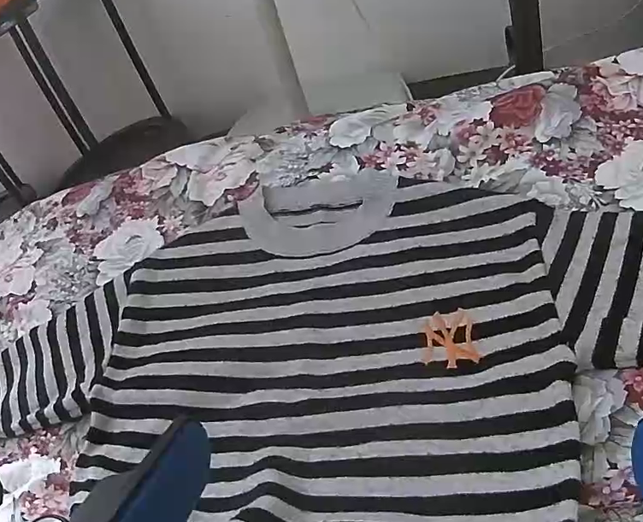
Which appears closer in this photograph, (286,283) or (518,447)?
(518,447)

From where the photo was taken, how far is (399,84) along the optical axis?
2.936 ft

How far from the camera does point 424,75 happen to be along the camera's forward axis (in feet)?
3.06

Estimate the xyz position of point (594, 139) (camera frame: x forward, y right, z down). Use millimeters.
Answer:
(441, 255, -118)

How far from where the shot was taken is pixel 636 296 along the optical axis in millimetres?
329

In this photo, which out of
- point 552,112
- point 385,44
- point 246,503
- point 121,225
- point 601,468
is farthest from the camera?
point 385,44

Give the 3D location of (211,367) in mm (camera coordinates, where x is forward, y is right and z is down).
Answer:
(447, -98, 92)

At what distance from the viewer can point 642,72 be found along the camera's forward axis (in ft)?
1.47

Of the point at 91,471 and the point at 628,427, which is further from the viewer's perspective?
the point at 91,471

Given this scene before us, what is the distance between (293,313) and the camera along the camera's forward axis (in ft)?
1.50

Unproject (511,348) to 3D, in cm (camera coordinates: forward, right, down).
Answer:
(35.0, 13.3, 6.3)

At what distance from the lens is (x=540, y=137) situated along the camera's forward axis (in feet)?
1.53

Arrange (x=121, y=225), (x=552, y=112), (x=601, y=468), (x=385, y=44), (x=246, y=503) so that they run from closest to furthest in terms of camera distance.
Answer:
1. (x=601, y=468)
2. (x=246, y=503)
3. (x=552, y=112)
4. (x=121, y=225)
5. (x=385, y=44)

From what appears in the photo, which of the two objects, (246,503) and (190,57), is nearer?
(246,503)

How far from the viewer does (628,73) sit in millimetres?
457

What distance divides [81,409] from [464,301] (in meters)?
0.38

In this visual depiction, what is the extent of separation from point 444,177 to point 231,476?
32.8 centimetres

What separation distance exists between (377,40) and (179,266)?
596mm

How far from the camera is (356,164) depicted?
1.772 ft

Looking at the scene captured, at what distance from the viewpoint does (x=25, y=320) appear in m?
0.57

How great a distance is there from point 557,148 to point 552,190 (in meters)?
0.05

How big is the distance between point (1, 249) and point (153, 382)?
414 millimetres

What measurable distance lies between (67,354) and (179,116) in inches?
26.78
